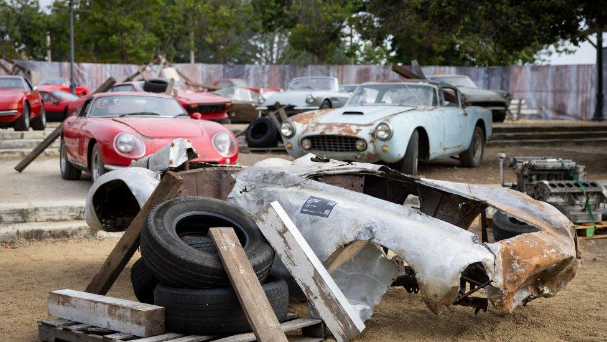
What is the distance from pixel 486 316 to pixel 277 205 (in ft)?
5.52

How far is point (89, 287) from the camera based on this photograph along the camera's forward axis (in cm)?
541

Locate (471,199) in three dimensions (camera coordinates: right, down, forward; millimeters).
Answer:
(1185, 201, 5340)

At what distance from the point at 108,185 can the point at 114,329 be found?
2.14 meters

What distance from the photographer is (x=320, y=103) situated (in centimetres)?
1938

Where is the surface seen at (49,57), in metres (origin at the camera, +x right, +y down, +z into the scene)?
(-18.30, -8.20, 54.62)

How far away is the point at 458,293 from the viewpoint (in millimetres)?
4348

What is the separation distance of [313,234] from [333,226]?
0.50ft

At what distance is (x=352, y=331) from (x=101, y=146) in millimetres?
6262

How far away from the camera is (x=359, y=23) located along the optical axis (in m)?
32.0

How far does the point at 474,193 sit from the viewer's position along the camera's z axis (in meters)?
5.53

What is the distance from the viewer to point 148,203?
17.4ft

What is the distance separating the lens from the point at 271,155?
604 inches

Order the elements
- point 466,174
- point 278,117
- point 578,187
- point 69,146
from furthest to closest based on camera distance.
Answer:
point 278,117 → point 466,174 → point 69,146 → point 578,187

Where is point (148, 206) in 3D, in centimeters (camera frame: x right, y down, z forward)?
(-108, 25, 529)

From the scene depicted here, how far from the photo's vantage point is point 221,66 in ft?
119

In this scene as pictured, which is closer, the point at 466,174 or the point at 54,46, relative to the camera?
the point at 466,174

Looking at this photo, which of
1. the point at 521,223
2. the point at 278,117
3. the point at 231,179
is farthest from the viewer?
the point at 278,117

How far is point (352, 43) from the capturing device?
42.6 meters

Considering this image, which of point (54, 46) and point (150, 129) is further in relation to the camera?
point (54, 46)

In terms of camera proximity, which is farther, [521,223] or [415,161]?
[415,161]

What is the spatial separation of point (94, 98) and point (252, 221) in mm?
6962

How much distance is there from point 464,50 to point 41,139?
11374 mm
